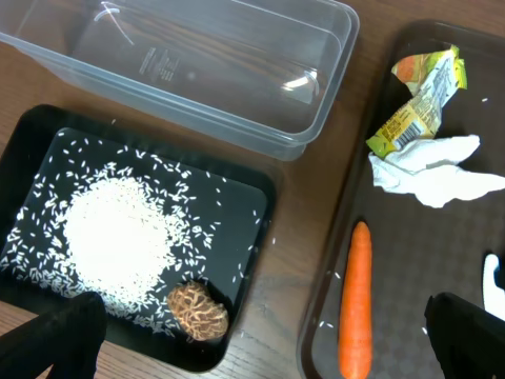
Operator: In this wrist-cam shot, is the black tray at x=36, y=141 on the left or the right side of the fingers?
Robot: Left.
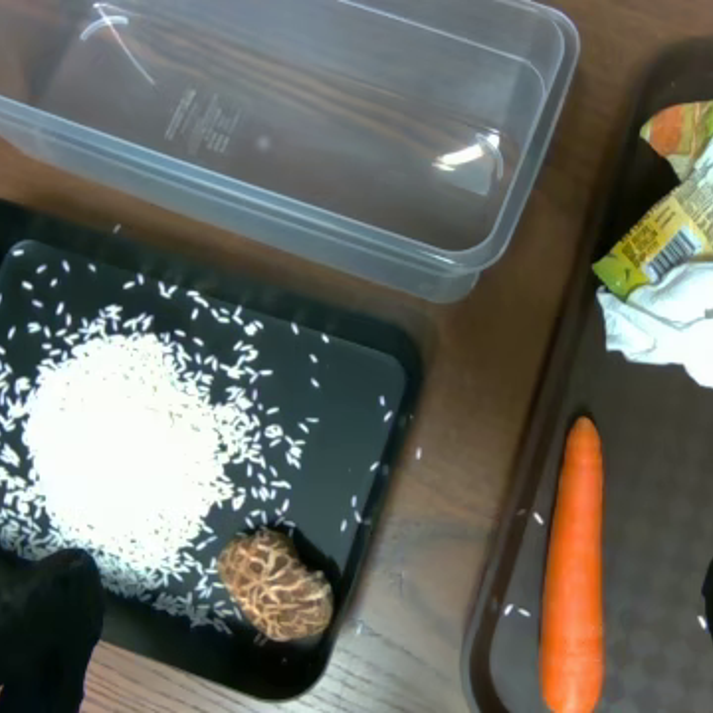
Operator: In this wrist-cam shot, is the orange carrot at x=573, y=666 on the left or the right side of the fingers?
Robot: Right.
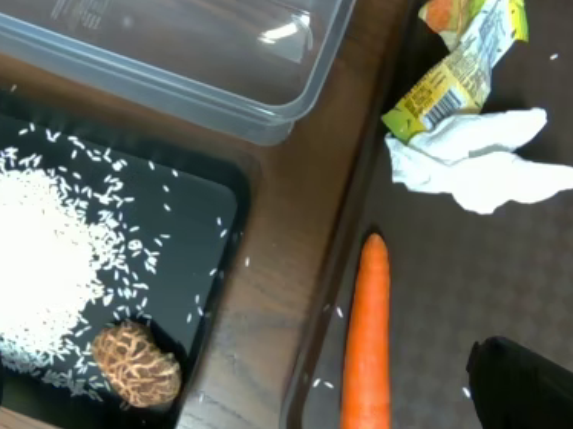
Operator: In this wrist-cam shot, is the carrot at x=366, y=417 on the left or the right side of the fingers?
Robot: Right.
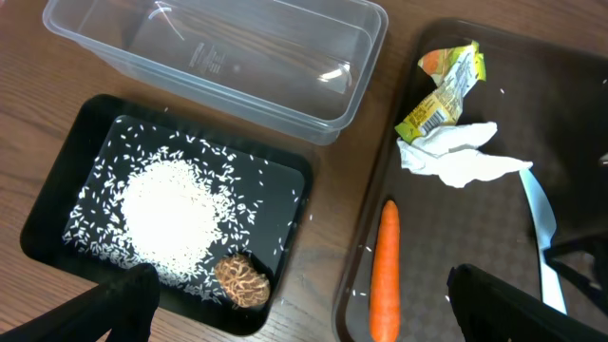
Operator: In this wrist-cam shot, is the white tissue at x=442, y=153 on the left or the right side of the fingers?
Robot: Right.
